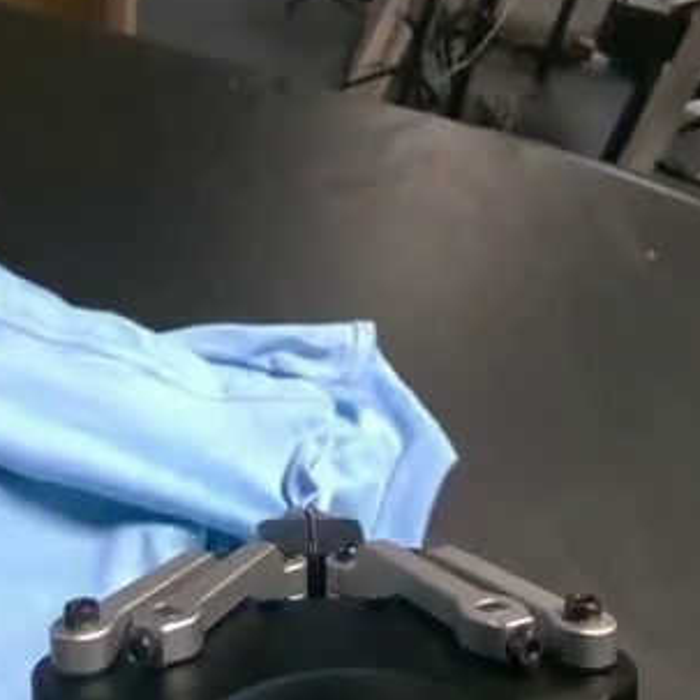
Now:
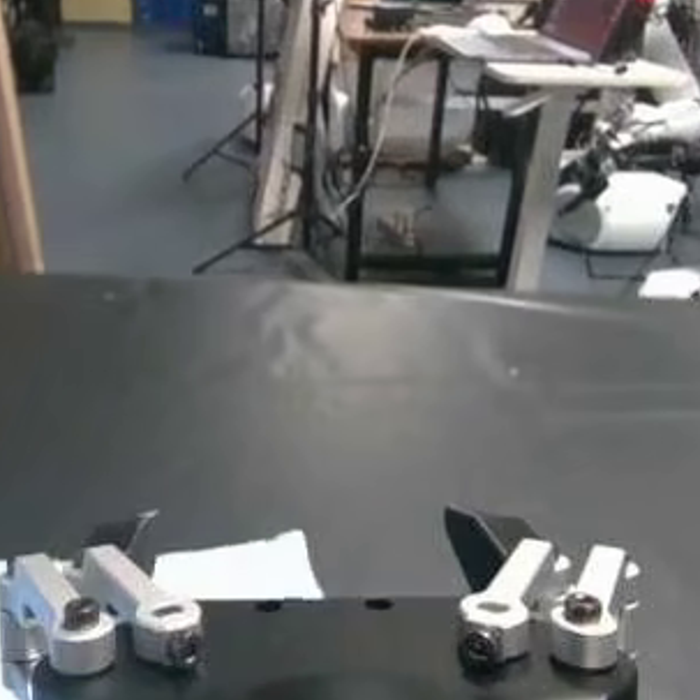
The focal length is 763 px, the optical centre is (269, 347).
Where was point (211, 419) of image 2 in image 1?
[326, 228]
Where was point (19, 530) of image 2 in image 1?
[121, 288]
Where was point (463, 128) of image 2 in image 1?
[591, 19]
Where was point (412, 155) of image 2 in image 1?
[531, 37]
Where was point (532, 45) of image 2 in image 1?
out of view
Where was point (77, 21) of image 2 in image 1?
out of view
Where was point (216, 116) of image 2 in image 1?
out of view
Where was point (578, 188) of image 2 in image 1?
out of view
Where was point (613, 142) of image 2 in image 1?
out of view
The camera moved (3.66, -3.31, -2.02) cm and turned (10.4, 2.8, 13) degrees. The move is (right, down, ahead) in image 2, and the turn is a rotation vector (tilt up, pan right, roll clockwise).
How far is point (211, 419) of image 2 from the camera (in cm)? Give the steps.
Match in image 1: (326, 228)
Lens distortion: small
Corrected for the turn = (326, 228) rotated by (-10.4, -2.8, -13) degrees = (276, 361)
Shift in x = 276 - 211 = 65 px
Pixels from centre = 276 - 269 = 7 px
Depth = (focal length * move right - pixels from centre * move ahead) / shift = (763 * 3.66 - 7 * (-2.02)) / 65 = (2792.58 - (-14.14)) / 65 = 2806.72 / 65 = 43.2 cm
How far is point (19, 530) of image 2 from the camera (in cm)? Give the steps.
Match in image 1: (121, 288)
Lens distortion: small
Corrected for the turn = (121, 288) rotated by (-10.4, -2.8, -13) degrees = (87, 466)
Shift in x = 87 - 19 = 68 px
Pixels from centre = 87 - 269 = -182 px
Depth = (focal length * move right - pixels from centre * move ahead) / shift = (763 * 3.66 - (-182) * (-2.02)) / 68 = (2792.58 - 367.64) / 68 = 2424.94 / 68 = 35.7 cm
